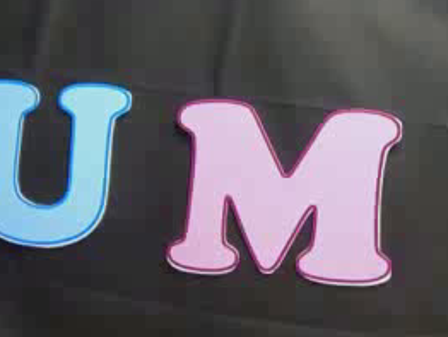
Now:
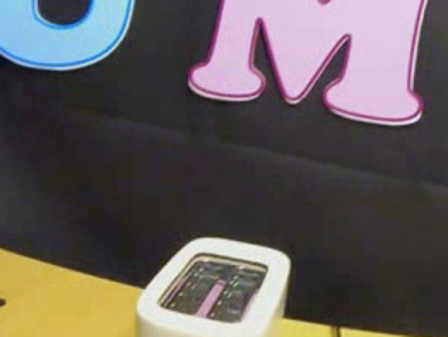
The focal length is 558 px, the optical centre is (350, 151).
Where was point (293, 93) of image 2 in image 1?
[266, 264]
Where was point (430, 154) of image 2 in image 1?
[404, 308]
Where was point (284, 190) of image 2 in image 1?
out of view
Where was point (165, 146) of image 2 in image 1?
[150, 317]
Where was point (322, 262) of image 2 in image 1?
out of view
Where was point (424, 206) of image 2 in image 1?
out of view
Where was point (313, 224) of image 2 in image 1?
out of view
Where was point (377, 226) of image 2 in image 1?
out of view
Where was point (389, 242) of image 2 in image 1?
out of view
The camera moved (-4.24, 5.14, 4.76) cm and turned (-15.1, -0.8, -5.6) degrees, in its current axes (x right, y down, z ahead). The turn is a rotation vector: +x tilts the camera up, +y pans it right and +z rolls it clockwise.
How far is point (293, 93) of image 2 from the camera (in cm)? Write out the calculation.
In image 1: (266, 264)
Lens distortion: too large to triangulate
Estimated depth ≈ 87.4 cm
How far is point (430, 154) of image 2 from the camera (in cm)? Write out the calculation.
In image 1: (404, 308)
Lens distortion: too large to triangulate
Estimated depth ≈ 90.7 cm
